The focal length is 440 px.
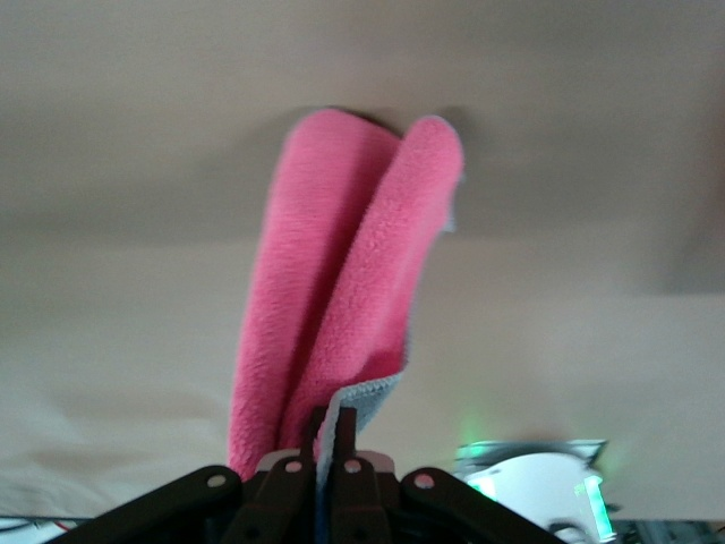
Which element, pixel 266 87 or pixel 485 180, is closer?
pixel 266 87

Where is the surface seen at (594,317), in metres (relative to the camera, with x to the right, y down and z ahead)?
(0.220, 0.042, 0.420)

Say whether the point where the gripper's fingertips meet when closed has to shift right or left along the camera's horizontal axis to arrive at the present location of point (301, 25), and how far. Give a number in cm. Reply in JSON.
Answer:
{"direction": "left", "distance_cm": 2.6}

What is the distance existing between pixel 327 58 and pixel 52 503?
80.5 cm

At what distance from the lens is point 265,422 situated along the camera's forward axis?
143 mm

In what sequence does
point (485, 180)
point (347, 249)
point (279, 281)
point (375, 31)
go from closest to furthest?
point (279, 281) → point (347, 249) → point (375, 31) → point (485, 180)

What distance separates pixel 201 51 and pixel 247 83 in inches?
1.23

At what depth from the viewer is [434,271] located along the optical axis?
380mm

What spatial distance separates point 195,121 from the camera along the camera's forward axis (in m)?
0.291

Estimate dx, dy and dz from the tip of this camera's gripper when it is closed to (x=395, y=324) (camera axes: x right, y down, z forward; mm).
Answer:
(23, -39, 12)

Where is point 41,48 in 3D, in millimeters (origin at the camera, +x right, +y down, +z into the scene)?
(-195, -135, 261)

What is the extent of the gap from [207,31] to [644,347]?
1.576ft

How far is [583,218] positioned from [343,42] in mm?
225

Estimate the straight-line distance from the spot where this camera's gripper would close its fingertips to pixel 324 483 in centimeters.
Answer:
3.8

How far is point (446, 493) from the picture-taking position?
4.09 inches

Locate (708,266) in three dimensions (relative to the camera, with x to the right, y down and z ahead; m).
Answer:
(0.300, -0.006, 0.379)

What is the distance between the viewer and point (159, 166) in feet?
1.023

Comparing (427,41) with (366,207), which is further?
(427,41)

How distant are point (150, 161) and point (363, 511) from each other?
0.296m

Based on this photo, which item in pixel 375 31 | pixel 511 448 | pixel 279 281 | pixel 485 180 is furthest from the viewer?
pixel 511 448

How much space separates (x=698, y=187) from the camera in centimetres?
32.8

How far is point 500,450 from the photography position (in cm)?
59.1

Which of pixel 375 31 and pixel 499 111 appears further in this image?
pixel 499 111

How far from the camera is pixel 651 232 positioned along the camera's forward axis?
0.355m

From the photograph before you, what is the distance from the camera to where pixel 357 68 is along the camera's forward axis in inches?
10.68

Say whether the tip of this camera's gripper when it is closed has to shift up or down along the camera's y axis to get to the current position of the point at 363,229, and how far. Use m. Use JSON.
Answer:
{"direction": "up", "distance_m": 0.079}

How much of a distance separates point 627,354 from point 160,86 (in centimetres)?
48.8
